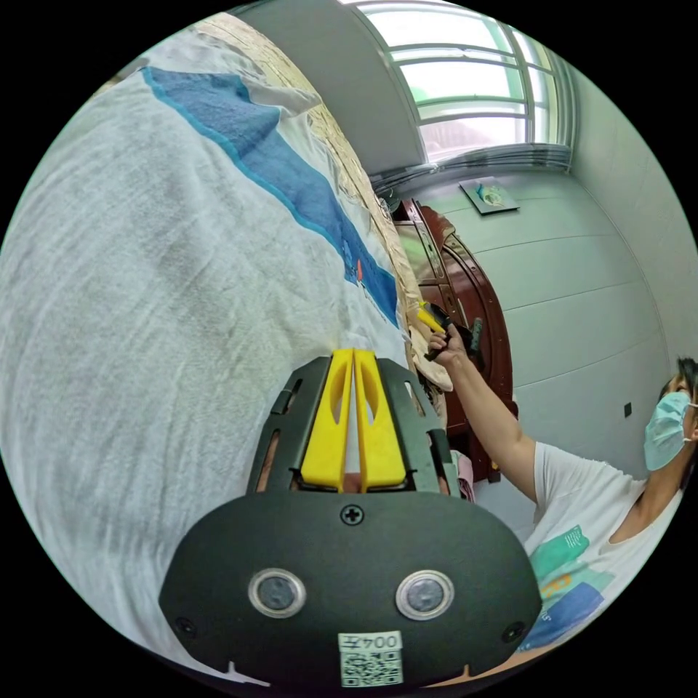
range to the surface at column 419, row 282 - 1.69m
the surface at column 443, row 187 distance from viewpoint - 2.17m
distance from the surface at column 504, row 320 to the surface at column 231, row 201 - 2.07m
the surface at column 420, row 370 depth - 0.97m
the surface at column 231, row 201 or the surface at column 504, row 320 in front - the surface at column 231, row 201
